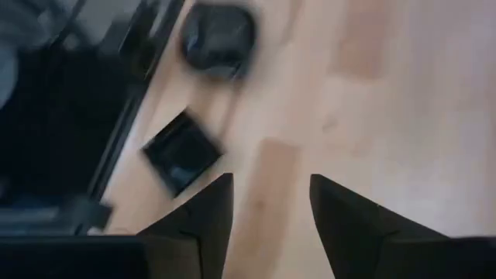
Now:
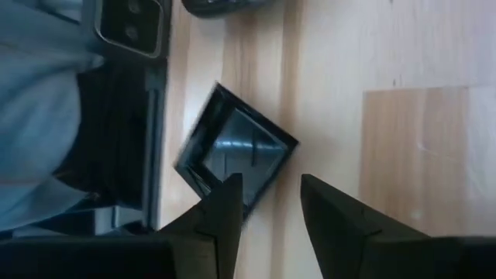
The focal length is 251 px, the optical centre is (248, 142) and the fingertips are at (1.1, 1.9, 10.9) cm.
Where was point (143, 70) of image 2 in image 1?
[127, 83]
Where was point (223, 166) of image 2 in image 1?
[173, 158]
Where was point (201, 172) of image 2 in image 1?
[159, 159]
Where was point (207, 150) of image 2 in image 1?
[165, 147]
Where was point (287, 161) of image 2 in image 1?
[213, 163]
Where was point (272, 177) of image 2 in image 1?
[202, 171]
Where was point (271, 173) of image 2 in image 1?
[202, 168]
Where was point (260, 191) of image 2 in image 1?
[192, 179]
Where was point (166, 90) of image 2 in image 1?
[142, 100]
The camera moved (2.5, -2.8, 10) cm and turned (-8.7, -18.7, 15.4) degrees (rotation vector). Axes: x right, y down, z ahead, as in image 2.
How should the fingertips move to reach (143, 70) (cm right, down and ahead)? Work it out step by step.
Same point in image 1: (127, 83)
Lens distortion: small
With the camera's turn undone = (127, 83) rotated by (8.7, 18.7, -15.4) degrees = (199, 72)
Parallax in x = 199 - 143 = 56 px
Pixels from centre = 199 - 248 = -49 px
Depth = (focal length * move right - pixels from centre * move ahead) / parallax = (251 * 2.5 - (-49) * 10) / 56 = (627.5 - (-490)) / 56 = 1117.5 / 56 = 20.0 cm
Right of the camera = (x - centre x) * depth / focal length = (143 - 248) * 20.0 / 251 = -8.4 cm
Down from the camera = (y - centre y) * depth / focal length = (70 - 142) * 20.0 / 251 = -5.7 cm
Offset = (right, down, depth) - fingertips = (-8.4, -5.7, 20.0) - (1.1, 1.9, 10.9) = (-9.5, -7.6, 9.1) cm
Would closing now pinch that exact spot? no
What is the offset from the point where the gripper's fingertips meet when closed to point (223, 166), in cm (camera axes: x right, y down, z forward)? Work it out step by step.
Same point in image 1: (173, 158)
Lens distortion: small
With the camera's turn undone = (173, 158) rotated by (8.7, 18.7, -15.4) degrees = (258, 128)
Parallax in y = 128 - 166 = -38 px
Pixels from centre = 128 - 142 = -14 px
Depth = (focal length * move down - pixels from centre * move ahead) / parallax = (251 * (-2.8) - (-14) * 10) / (-38) = (-702.8 - (-140)) / (-38) = -562.8 / (-38) = 14.8 cm
Right of the camera = (x - centre x) * depth / focal length = (223 - 248) * 14.8 / 251 = -1.5 cm
Down from the camera = (y - centre y) * depth / focal length = (166 - 142) * 14.8 / 251 = 1.4 cm
Offset = (right, down, depth) - fingertips = (-1.5, 1.4, 14.8) - (1.1, 1.9, 10.9) = (-2.6, -0.5, 3.9) cm
Would closing now pinch that exact spot? no
